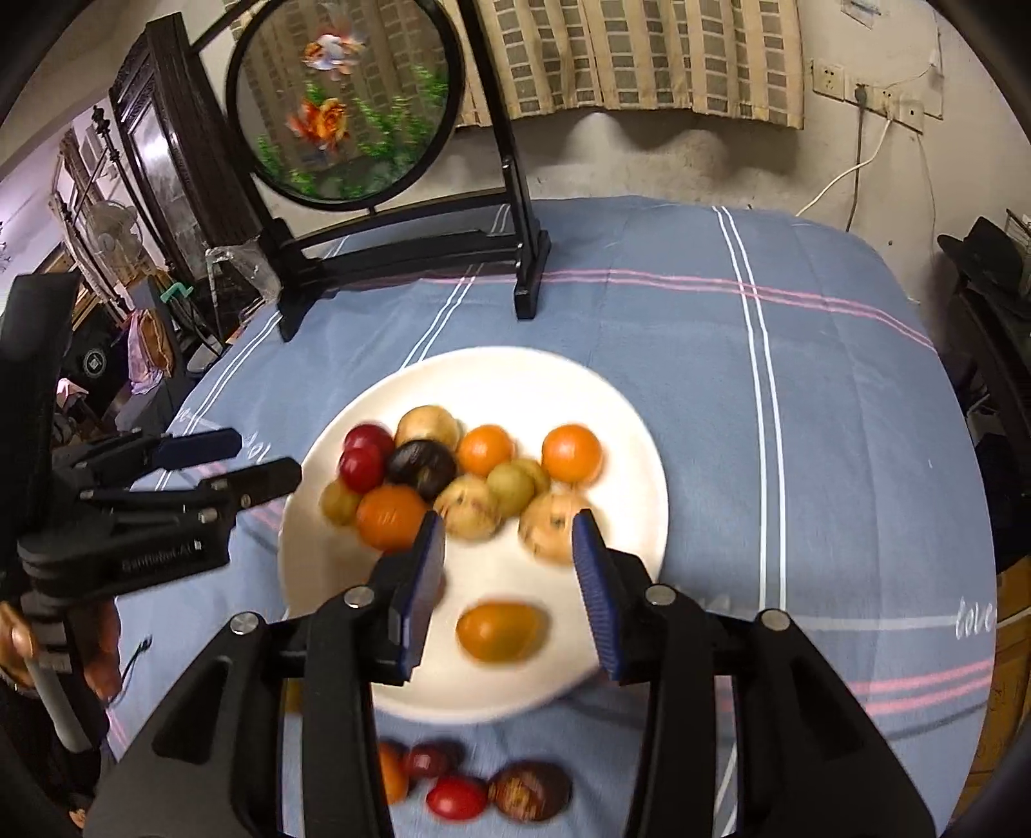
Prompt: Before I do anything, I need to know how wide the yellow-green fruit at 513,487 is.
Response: 23 mm

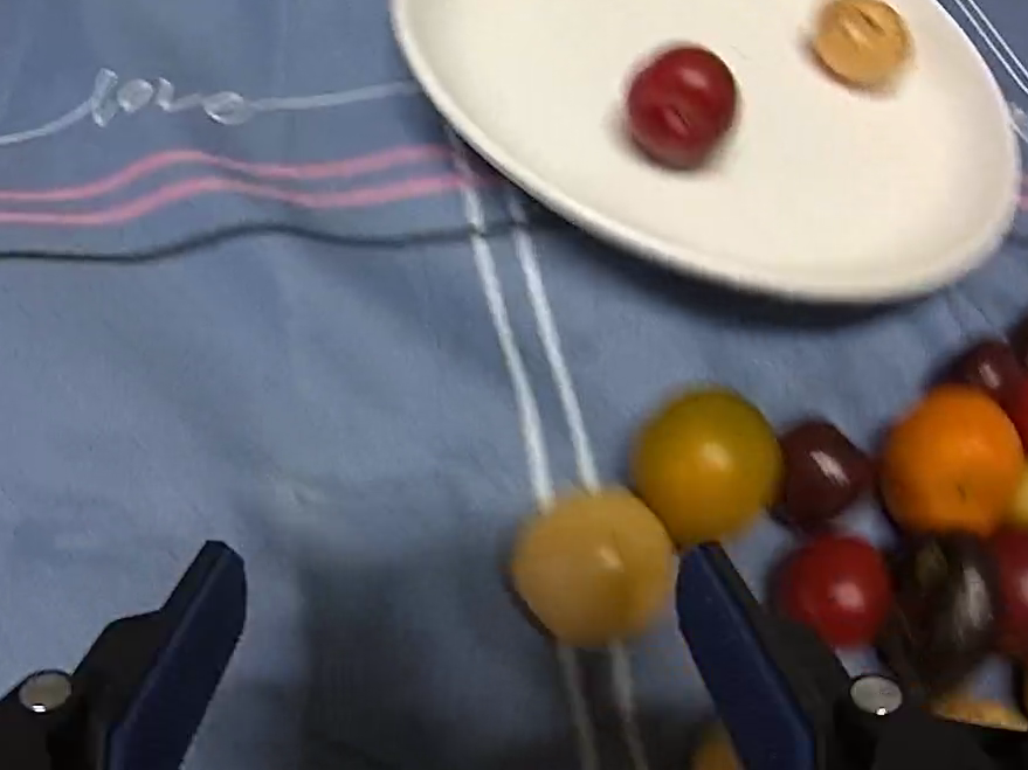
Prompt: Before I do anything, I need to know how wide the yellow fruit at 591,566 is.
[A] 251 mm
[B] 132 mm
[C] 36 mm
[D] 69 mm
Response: C

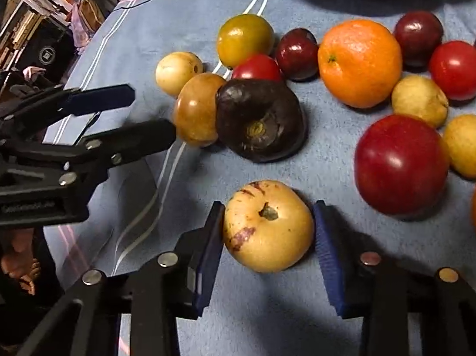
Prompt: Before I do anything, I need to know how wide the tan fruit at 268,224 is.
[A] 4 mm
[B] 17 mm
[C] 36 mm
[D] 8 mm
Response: C

